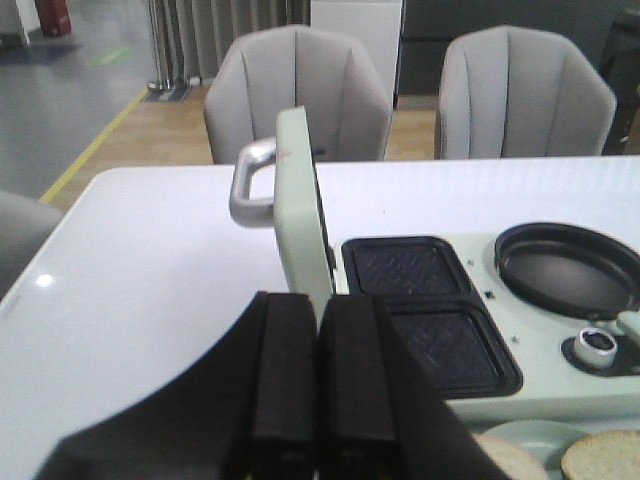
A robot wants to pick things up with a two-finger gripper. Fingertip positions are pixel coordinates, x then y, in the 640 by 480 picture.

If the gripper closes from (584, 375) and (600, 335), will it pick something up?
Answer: Yes

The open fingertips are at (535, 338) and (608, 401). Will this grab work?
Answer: No

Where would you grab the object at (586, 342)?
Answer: [[561, 340], [625, 368]]

